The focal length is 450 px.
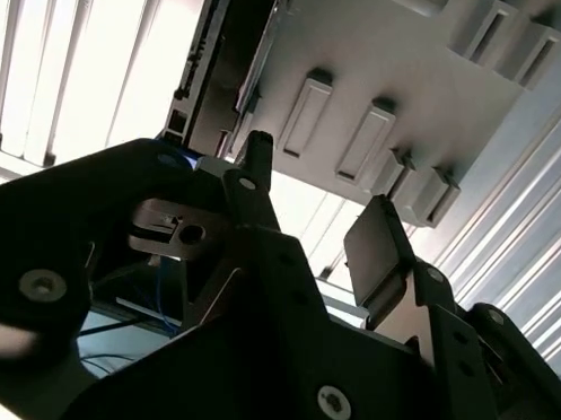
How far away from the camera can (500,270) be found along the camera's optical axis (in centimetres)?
37.5

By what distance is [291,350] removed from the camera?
6.9 cm

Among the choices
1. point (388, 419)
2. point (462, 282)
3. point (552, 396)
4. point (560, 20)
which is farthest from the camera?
point (462, 282)

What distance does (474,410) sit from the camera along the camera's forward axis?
7.5 centimetres

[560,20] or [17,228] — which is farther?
[560,20]

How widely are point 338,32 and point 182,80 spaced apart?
0.157 m

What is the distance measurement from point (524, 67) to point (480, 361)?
240mm

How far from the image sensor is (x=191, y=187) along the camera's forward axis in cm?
11.1

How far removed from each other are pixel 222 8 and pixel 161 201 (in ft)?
0.243

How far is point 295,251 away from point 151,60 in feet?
0.827

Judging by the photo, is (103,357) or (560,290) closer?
(560,290)

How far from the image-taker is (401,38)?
0.282 m

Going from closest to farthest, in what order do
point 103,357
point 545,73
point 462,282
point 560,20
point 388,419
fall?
point 388,419 → point 560,20 → point 545,73 → point 462,282 → point 103,357

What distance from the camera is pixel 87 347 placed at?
4.433 ft

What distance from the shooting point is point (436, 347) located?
88mm

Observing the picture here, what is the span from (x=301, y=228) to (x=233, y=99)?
215 mm

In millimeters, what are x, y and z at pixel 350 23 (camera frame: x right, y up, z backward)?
(43, 116, -278)

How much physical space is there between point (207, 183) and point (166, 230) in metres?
0.016

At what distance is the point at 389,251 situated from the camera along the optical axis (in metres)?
0.132

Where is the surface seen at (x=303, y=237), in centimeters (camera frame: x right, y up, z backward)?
(1.9, -2.3, -36.6)

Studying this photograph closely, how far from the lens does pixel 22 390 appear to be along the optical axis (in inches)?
2.47

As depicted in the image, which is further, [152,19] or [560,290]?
[560,290]

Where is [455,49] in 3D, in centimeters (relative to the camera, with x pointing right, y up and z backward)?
(10.9, 10.1, -27.9)
